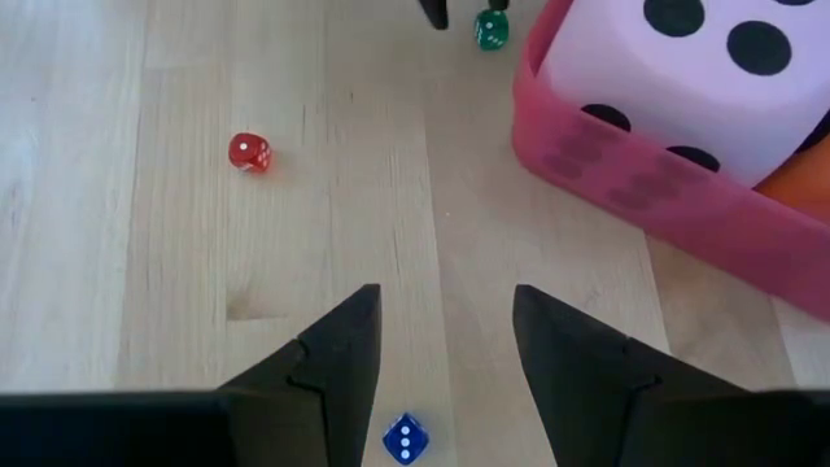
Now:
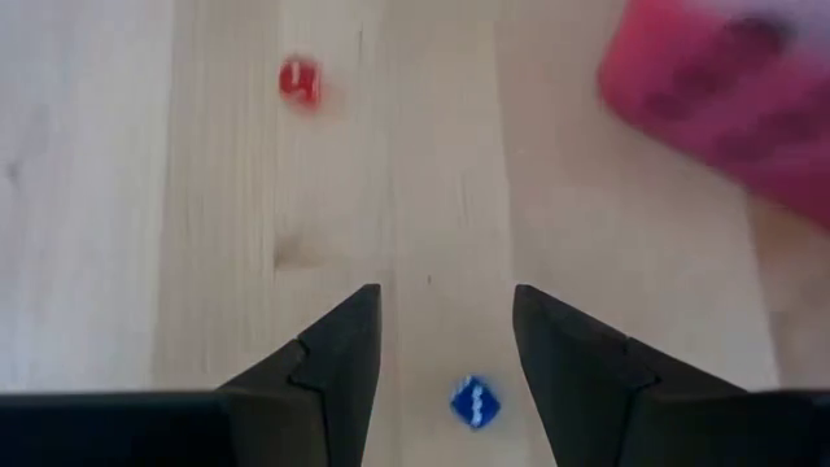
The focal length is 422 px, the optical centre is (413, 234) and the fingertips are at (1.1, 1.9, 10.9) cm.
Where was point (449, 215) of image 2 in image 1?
[384, 264]
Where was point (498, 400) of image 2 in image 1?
[426, 436]
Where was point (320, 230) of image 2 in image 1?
[268, 283]
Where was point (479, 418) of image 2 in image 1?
[407, 454]
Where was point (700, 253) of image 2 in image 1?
[607, 288]
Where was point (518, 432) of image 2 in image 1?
[449, 462]
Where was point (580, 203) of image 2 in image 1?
[502, 246]
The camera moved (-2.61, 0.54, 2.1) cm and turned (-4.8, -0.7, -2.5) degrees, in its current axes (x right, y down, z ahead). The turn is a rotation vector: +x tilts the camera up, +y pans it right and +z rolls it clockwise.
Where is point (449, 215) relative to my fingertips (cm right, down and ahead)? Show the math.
Same point in image 1: (384, 264)
Lens distortion: small
With the camera's turn undone = (384, 264) rotated by (4.8, 0.7, 2.5) degrees = (389, 227)
Shift in x = 389 - 449 = -60 px
Pixels from centre = 389 - 413 = -24 px
Depth = (focal length * move right - pixels from centre * move ahead) / shift = (422 * (-2.61) - (-24) * 2.1) / (-60) = (-1101.42 - (-50.4)) / (-60) = -1051.02 / (-60) = 17.5 cm
Right of the camera = (x - centre x) * depth / focal length = (449 - 413) * 17.5 / 422 = 1.5 cm
Down from the camera = (y - centre y) * depth / focal length = (215 - 234) * 17.5 / 422 = -0.8 cm
Offset = (right, down, depth) - fingertips = (1.5, -0.8, 17.5) - (1.1, 1.9, 10.9) = (0.4, -2.7, 6.6) cm
Would the fingertips close on that exact spot? no
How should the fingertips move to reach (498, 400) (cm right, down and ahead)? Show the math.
Same point in image 1: (426, 436)
Lens distortion: small
With the camera's turn undone = (426, 436) rotated by (4.8, 0.7, 2.5) degrees = (423, 395)
Shift in x = 423 - 498 = -75 px
Pixels from centre = 423 - 413 = 10 px
Depth = (focal length * move right - pixels from centre * move ahead) / shift = (422 * (-2.61) - 10 * 2.1) / (-75) = (-1101.42 - 21) / (-75) = -1122.42 / (-75) = 15.0 cm
Right of the camera = (x - centre x) * depth / focal length = (498 - 413) * 15.0 / 422 = 3.0 cm
Down from the camera = (y - centre y) * depth / focal length = (400 - 234) * 15.0 / 422 = 5.9 cm
Offset = (right, down, depth) - fingertips = (3.0, 5.9, 15.0) - (1.1, 1.9, 10.9) = (1.9, 4.0, 4.1) cm
Would the fingertips close on that exact spot? no
